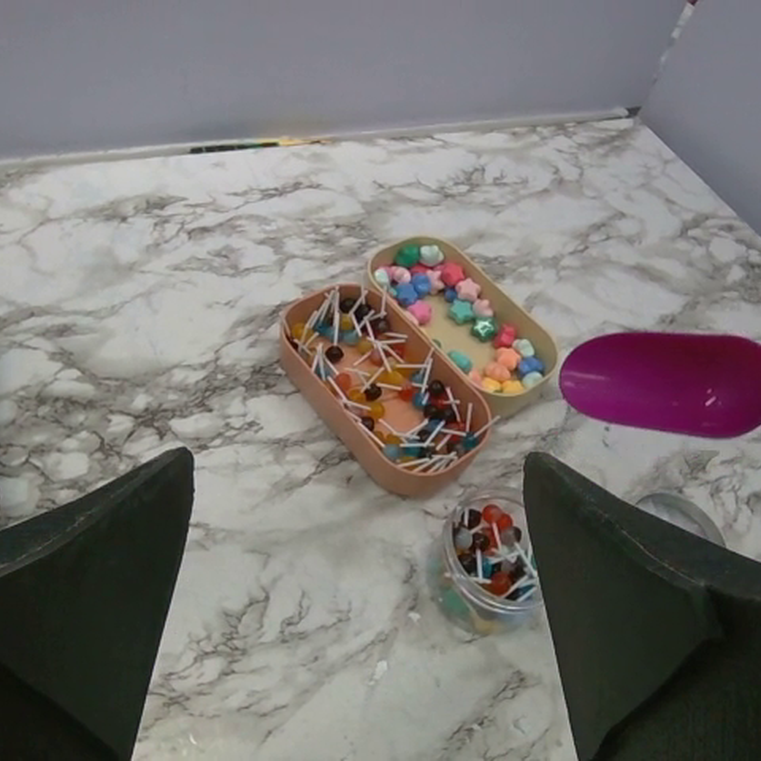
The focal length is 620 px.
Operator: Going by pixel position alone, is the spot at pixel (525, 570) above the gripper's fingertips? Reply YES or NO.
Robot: NO
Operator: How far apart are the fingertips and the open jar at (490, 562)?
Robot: 29.1 cm
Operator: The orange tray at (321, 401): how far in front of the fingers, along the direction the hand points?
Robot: 22.2 cm
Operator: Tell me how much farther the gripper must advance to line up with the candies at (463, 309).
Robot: 34.4 cm
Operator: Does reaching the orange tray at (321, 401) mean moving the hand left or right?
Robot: left
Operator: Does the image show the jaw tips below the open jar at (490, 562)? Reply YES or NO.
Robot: NO
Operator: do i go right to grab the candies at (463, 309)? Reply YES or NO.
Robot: YES
